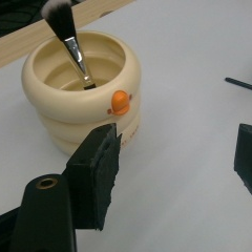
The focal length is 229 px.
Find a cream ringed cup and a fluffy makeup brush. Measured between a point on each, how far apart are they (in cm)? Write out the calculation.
Cream ringed cup: at (65, 100), depth ≈ 17.4 cm
Fluffy makeup brush: at (67, 39), depth ≈ 20.5 cm
Gap in the image plane ≈ 6.0 cm
Depth gap = 20.5 - 17.4 = 3.1 cm
Straight-line distance = sqrt(gap in the image plane^2 + depth gap^2) = sqrt(6.0^2 + 3.1^2) = 6.8 cm
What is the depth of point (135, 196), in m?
0.232
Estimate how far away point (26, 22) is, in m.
1.484
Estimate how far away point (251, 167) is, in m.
0.088
